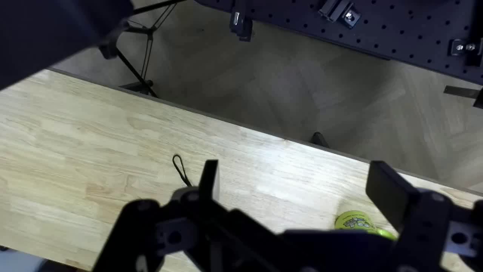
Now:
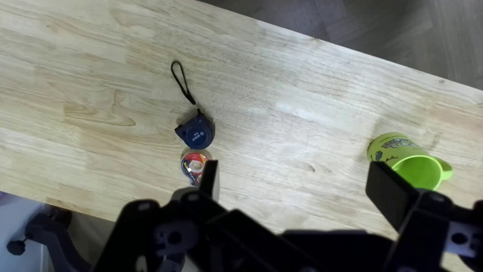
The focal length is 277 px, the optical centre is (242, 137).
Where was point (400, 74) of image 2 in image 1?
[354, 166]
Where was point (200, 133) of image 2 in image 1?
hidden
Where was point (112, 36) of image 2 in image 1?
[127, 136]
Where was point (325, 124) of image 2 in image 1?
[298, 203]
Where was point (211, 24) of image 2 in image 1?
[203, 129]
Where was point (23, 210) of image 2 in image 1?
[37, 256]
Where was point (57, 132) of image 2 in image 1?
[79, 206]
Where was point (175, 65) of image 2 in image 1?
[175, 158]
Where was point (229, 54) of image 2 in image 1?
[218, 150]
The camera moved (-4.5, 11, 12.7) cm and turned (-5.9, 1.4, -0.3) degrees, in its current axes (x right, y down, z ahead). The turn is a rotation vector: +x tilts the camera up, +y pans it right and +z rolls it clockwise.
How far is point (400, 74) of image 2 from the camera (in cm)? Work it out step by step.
In image 1: (354, 166)
Lens distortion: small
Without the rotation = (354, 166) rotated by (5.9, -1.4, 0.3) degrees = (346, 138)
Disparity in y = 138 - 74 = 64 px
Pixels from centre = 138 - 137 = 1 px
Depth = (focal length · move down - pixels from centre · move ahead) / disparity = (277 · 11 - 1 · 12.7) / 64 = (3047 - 12.7) / 64 = 3034.3 / 64 = 47.4 cm
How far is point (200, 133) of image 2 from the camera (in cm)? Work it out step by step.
In image 1: hidden, so can't triangulate
Estimated depth ≈ 51.2 cm
